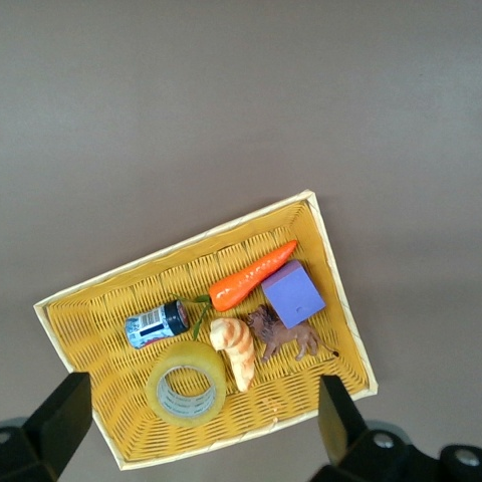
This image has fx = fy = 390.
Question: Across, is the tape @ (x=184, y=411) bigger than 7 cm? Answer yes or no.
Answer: yes

